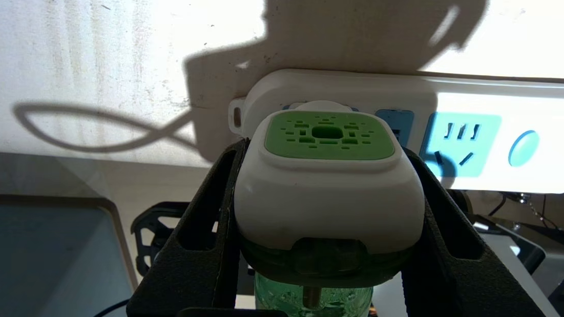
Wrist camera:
What is the depth value of the surface at (388,104), in cm? Leave out the unit.
15.7
How far off is the surface at (284,144) from whoever took this picture, in cm? Leave out the unit.
8.9
What's the straight distance from the surface at (388,104) over to the surface at (415,128), in cm? Leave out the unit.
2.0
What's the depth of the surface at (464,142) in this frame, in cm? Leave out the unit.
16.9
Distance of the surface at (213,52) from camera < 30 cm?
Yes.
Is the surface at (458,5) out past 30 cm from the camera?
No.
What distance is the surface at (353,78) from the camera at, in cm? Leave out the unit.
16.3
Estimate the distance between the camera and the surface at (415,128). Answer in cm. Leave out the unit.
16.4
